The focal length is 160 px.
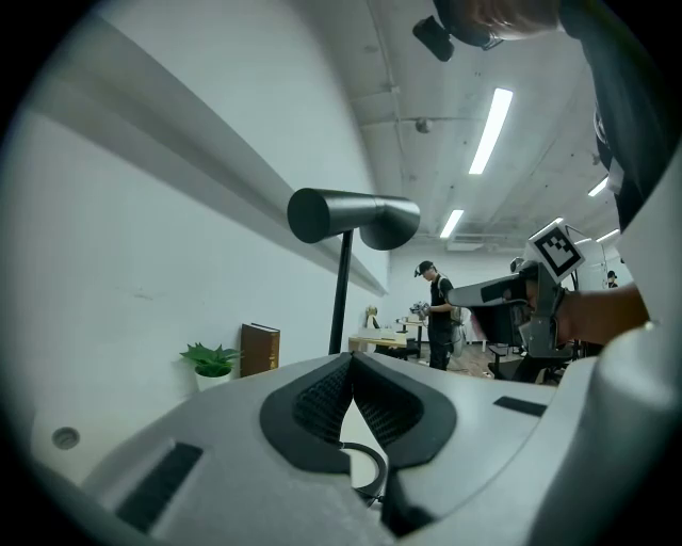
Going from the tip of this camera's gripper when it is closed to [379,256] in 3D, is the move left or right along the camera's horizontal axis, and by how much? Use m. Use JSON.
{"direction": "right", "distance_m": 0.622}

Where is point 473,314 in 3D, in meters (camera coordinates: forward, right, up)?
(0.197, 0.192, -0.062)

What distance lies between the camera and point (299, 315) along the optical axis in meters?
0.89

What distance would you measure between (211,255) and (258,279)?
0.22 meters

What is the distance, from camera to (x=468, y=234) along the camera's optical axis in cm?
373.2

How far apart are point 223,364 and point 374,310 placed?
198.8 cm

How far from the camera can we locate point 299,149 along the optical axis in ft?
1.85

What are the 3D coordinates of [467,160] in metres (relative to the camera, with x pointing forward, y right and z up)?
(1.894, 1.980, 1.803)

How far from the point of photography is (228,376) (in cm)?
36.0

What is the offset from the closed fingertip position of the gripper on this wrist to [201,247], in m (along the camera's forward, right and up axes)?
(0.282, -0.436, 0.128)

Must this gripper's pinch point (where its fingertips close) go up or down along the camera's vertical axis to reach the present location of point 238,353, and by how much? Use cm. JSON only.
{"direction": "down", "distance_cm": 20.0}

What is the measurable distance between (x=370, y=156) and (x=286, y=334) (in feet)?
8.18

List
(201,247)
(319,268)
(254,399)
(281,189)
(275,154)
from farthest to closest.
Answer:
(319,268) > (281,189) > (275,154) > (201,247) > (254,399)

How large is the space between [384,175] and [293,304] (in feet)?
8.47

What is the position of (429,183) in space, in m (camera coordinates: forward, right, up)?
(2.616, 1.630, 1.681)

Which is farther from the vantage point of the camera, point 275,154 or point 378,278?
point 378,278

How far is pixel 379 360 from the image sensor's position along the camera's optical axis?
0.305ft

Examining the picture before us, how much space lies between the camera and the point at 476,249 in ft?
13.71

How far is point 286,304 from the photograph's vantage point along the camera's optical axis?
77.8 centimetres

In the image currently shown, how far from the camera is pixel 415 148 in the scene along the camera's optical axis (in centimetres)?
193.7

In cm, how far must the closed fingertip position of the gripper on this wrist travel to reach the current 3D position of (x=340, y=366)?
2.3

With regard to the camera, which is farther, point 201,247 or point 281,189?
point 281,189

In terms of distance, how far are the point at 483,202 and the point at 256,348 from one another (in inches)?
173.05

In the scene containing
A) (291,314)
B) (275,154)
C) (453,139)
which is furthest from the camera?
(453,139)

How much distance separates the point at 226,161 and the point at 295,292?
2.190 feet

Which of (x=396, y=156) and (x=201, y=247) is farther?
(x=396, y=156)

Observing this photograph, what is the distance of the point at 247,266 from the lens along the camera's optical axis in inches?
22.13
